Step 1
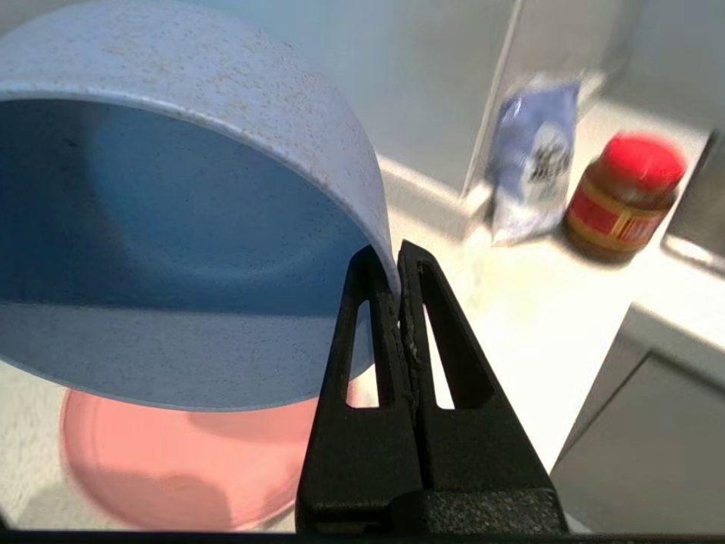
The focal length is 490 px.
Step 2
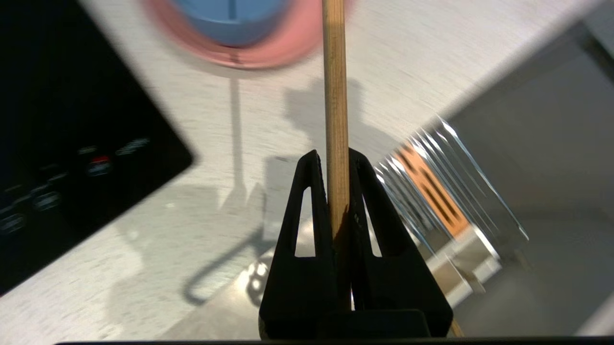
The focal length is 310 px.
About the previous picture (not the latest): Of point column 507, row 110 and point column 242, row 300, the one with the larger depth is point column 507, row 110.
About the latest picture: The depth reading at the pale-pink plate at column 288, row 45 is 11.3 inches.
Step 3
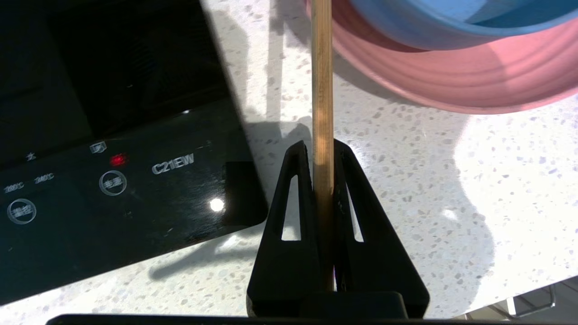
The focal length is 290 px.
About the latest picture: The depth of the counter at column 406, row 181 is 6.2 inches.
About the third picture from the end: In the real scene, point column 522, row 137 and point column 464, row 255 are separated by 4.7 inches, point to point.
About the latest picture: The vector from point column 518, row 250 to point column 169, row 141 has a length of 8.0 inches.
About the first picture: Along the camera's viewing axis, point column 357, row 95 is 19.6 inches out.
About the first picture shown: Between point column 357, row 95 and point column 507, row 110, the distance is 5.9 inches.
